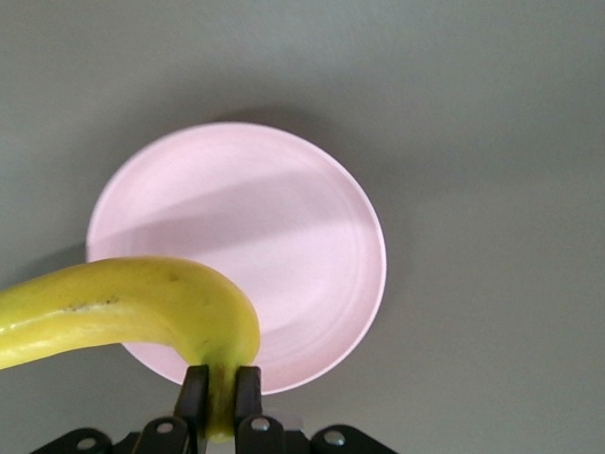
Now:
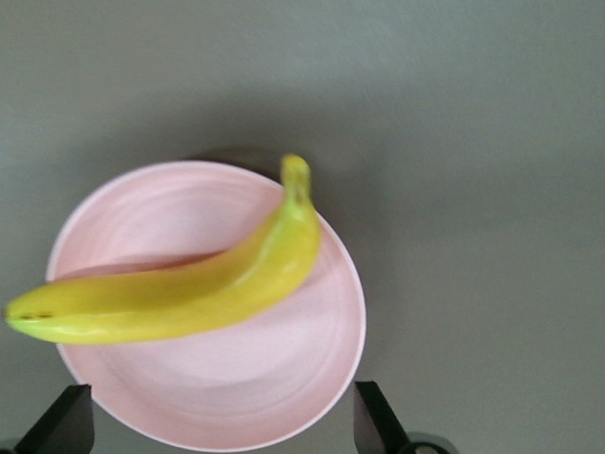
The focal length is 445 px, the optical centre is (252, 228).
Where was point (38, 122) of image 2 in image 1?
[58, 107]
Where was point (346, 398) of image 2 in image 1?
[372, 332]
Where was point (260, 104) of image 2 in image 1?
[268, 66]
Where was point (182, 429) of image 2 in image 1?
hidden
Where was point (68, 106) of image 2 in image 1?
[86, 88]
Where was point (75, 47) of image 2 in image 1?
[87, 31]
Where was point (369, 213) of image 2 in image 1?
[378, 157]
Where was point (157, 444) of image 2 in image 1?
hidden
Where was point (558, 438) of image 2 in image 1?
[565, 342]
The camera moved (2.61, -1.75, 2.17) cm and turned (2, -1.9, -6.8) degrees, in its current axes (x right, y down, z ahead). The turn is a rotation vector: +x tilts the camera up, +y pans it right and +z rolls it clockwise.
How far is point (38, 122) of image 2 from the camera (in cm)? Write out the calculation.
Same point in image 1: (58, 107)
Lens distortion: small
With the camera's turn undone = (58, 107) rotated by (-2, 1.9, 6.8) degrees = (91, 104)
Parallax in x = 91 − 38 = 53 px
Pixels from centre = 91 − 252 = -161 px
Depth = (focal length × move right − pixels from centre × move ahead) / parallax = (445 × 2.61 − (-161) × 2.17) / 53 = (1161.45 − (-349.37)) / 53 = 1510.82 / 53 = 28.5 cm
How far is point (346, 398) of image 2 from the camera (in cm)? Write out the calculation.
Same point in image 1: (372, 332)
Lens distortion: small
With the camera's turn undone = (372, 332) rotated by (-2, 1.9, 6.8) degrees = (375, 364)
Parallax in y = 364 − 398 = -34 px
Pixels from centre = 364 − 228 = 136 px
Depth = (focal length × move down − pixels from centre × move ahead) / parallax = (445 × (-1.75) − 136 × 2.17) / (-34) = (-778.75 − 295.12) / (-34) = -1073.87 / (-34) = 31.6 cm
